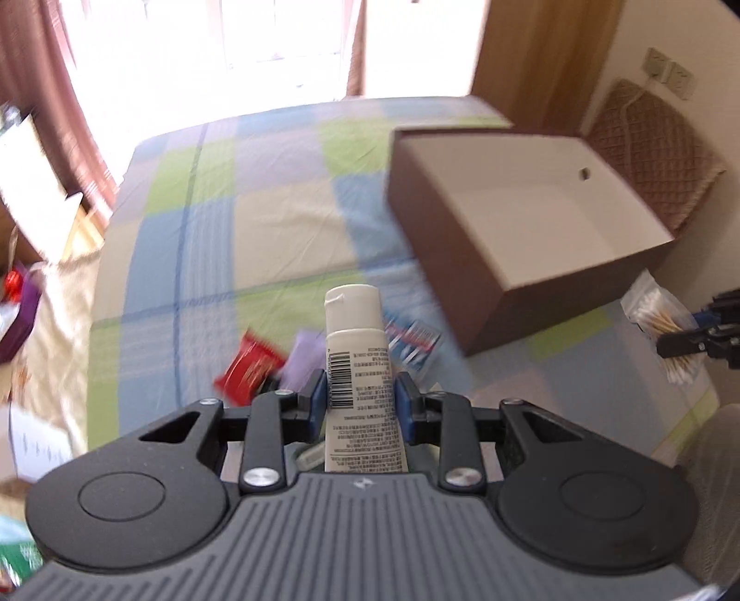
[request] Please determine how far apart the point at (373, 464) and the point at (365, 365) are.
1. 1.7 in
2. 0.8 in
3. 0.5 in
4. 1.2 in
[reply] 1. 1.7 in
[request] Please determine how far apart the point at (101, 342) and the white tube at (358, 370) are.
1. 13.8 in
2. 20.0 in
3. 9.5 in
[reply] 1. 13.8 in
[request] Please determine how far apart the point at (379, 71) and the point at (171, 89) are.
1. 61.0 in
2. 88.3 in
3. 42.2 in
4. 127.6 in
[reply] 3. 42.2 in
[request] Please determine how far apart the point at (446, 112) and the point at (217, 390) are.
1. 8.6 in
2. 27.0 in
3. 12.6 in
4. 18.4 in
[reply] 2. 27.0 in
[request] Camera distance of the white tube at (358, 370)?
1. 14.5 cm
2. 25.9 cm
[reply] 1. 14.5 cm
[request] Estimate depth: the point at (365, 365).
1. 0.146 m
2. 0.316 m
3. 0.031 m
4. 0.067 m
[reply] 1. 0.146 m
